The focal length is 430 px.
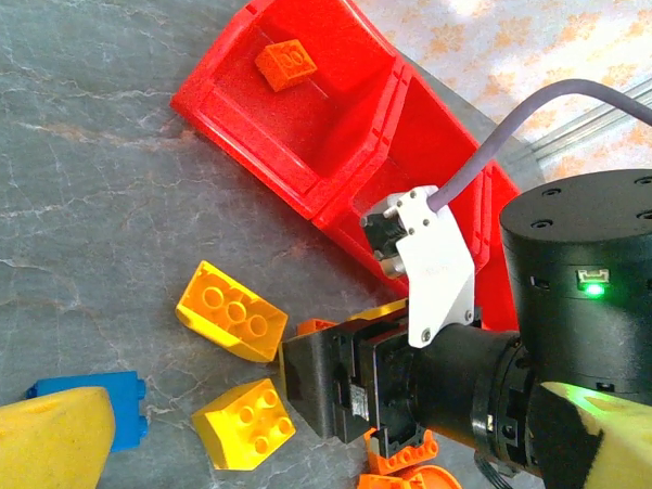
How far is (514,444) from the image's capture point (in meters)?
0.17

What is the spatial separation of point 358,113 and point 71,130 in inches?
8.21

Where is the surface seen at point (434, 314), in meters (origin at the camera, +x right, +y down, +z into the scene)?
(0.054, 0.035, 0.214)

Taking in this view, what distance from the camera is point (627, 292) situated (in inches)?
4.75

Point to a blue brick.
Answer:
(117, 400)

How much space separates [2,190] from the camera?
0.21 m

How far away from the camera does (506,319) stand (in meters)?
0.42

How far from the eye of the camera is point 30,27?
24.7 cm

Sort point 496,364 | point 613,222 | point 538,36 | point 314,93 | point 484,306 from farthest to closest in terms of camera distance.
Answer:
point 538,36 > point 484,306 > point 314,93 > point 496,364 > point 613,222

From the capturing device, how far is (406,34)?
59.4 cm

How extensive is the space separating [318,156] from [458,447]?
0.888 ft

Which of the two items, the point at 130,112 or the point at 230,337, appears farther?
the point at 130,112

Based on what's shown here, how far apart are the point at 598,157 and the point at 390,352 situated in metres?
0.76

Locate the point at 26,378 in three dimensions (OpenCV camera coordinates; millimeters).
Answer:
(-134, 60, 185)

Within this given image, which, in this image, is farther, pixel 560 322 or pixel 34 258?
pixel 34 258

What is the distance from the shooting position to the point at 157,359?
22.5cm

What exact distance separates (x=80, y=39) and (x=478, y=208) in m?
0.32

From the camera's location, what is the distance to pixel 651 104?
0.71m
